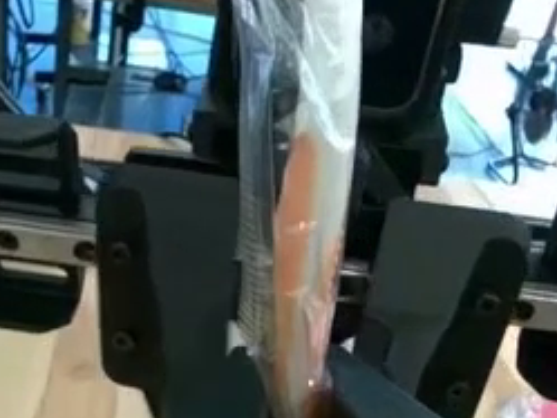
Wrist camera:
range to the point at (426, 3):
15.6 centimetres
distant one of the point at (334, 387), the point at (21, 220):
the point at (21, 220)
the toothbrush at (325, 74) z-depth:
9.0 centimetres
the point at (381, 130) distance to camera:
17.3 centimetres
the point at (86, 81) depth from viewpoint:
266.1 centimetres
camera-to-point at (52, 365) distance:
41.7 centimetres
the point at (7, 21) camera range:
153.1 centimetres
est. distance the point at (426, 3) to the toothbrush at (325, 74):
7.5 centimetres
